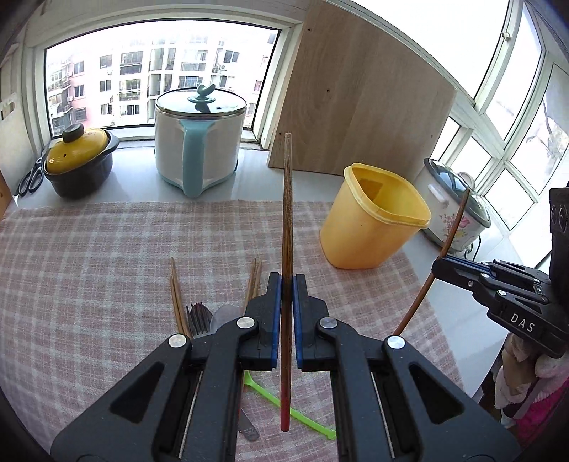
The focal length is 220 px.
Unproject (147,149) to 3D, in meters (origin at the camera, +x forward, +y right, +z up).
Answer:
(0.422, -0.326, 0.177)

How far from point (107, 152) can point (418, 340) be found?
0.636 m

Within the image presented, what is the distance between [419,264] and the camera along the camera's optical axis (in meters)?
0.425

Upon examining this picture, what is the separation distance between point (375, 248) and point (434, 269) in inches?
6.16

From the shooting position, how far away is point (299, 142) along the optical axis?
0.476 meters

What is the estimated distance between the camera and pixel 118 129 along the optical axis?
1.339 ft

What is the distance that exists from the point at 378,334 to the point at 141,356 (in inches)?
12.91

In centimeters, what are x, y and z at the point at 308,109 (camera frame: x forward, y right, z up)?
(42.7, 5.1, 24.8)

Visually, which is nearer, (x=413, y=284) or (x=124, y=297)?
(x=124, y=297)

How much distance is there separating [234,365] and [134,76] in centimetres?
59.7

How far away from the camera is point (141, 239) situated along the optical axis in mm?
277

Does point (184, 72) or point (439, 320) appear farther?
point (184, 72)

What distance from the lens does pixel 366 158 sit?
55.5 centimetres

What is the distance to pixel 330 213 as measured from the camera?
35.3 centimetres

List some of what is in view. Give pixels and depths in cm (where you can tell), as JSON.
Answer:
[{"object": "yellow container", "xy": [373, 220], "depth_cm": 25.6}, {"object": "dark brown chopstick", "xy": [286, 213]}, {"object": "yellow-lidded black pot", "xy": [80, 164]}]

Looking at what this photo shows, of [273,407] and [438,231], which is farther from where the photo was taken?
[438,231]

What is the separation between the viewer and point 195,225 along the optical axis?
0.327 metres

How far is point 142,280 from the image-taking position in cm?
24.0
